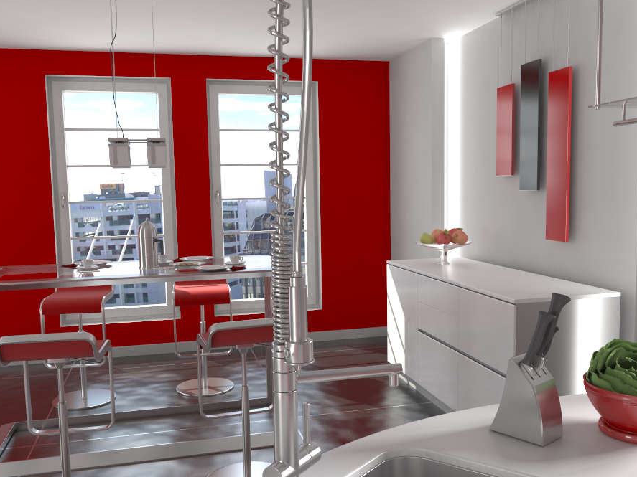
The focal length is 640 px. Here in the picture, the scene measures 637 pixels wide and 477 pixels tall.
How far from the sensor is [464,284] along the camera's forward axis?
11.8ft

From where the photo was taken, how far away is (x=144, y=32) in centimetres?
473

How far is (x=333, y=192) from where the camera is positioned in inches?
233

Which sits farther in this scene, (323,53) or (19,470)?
(323,53)

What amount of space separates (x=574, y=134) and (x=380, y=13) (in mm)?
1531

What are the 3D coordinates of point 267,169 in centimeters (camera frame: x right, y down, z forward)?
(-47, -63, 588)

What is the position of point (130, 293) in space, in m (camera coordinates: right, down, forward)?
(-1.67, 0.49, 5.66)

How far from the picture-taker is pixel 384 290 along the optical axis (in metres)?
6.12

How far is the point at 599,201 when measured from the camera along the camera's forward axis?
11.5 feet

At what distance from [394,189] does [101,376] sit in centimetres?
302

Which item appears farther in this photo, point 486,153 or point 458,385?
point 486,153

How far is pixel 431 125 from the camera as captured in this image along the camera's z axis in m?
5.10

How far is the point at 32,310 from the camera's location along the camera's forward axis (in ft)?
17.6

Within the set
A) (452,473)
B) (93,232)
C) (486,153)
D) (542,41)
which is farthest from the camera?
(93,232)

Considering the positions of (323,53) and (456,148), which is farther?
(323,53)

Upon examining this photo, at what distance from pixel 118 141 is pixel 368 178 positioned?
2949 millimetres

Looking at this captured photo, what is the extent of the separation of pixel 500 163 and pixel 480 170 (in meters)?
0.40

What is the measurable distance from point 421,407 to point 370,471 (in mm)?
2957

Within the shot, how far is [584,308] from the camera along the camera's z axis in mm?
3198

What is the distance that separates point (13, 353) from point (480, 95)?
3.58 meters

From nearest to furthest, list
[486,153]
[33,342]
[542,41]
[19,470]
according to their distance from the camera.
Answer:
[33,342] < [19,470] < [542,41] < [486,153]

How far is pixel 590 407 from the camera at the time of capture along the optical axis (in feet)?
5.19

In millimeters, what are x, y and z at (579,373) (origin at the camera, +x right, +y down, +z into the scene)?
(1333, 688, 3221)
